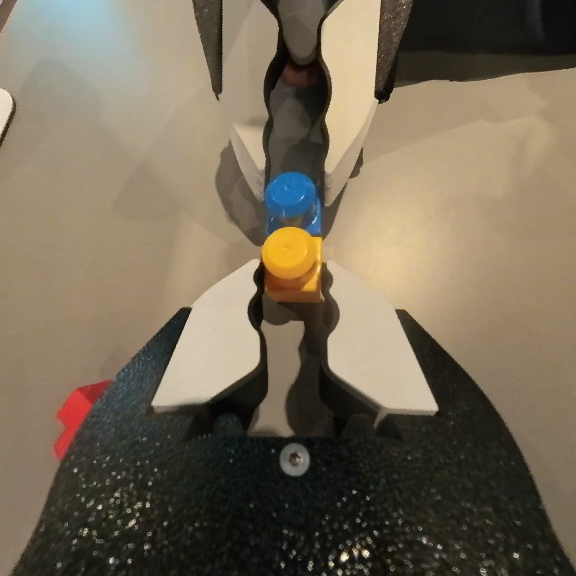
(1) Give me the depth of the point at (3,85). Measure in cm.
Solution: 26.0 cm
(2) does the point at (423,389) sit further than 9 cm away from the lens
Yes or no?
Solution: No
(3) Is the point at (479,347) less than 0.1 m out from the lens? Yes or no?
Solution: No
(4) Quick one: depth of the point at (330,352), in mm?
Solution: 77 mm
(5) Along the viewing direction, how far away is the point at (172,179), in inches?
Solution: 8.2 in
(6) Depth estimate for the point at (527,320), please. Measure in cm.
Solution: 15.2 cm
